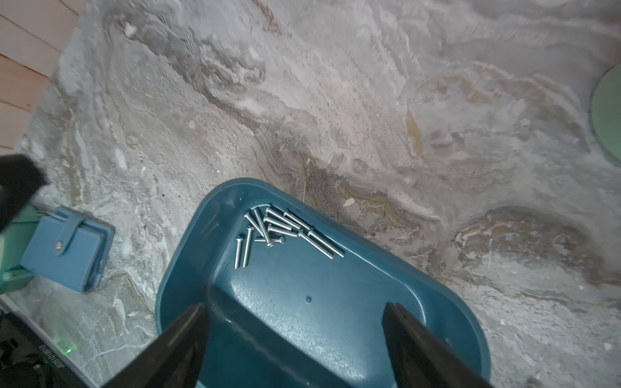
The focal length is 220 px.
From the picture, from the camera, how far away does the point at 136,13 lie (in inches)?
12.85

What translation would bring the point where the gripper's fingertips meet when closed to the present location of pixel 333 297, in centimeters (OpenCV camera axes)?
(3.6, 5.4, 13.3)

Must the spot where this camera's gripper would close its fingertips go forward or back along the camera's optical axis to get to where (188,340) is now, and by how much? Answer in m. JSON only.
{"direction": "back", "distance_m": 0.020}

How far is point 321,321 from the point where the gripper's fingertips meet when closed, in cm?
15.5

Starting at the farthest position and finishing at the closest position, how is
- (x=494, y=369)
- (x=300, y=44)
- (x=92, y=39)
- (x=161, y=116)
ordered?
(x=92, y=39)
(x=161, y=116)
(x=300, y=44)
(x=494, y=369)

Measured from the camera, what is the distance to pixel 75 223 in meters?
0.292

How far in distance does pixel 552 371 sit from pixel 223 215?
32.5cm

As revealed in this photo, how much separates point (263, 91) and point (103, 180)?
0.254 meters

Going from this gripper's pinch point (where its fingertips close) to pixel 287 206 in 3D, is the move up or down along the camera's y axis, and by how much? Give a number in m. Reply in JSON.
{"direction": "up", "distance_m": 0.035}

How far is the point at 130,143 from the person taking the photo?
11.93 inches

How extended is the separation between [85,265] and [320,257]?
0.973 ft

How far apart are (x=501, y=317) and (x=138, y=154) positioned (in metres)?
0.447

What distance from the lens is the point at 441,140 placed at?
227 millimetres

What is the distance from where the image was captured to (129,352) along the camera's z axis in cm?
26.8

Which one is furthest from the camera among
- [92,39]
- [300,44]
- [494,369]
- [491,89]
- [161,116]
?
[92,39]

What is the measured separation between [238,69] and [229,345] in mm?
301

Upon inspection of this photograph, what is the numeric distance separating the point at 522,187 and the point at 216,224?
0.989 feet

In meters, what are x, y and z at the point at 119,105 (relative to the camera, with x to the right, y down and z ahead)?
(-0.259, -0.115, 0.314)

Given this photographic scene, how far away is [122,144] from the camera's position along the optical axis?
30.5cm

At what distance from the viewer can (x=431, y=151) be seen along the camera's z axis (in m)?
0.227

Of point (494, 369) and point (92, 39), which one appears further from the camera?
point (92, 39)

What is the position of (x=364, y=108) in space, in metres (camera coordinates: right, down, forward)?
(0.075, -0.088, 0.246)

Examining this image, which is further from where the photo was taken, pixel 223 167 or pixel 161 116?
pixel 161 116

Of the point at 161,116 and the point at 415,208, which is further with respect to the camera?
the point at 161,116

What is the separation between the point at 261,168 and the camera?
0.262m

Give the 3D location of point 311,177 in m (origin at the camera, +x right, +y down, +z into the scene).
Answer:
(0.015, -0.016, 0.250)

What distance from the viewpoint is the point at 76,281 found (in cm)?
27.5
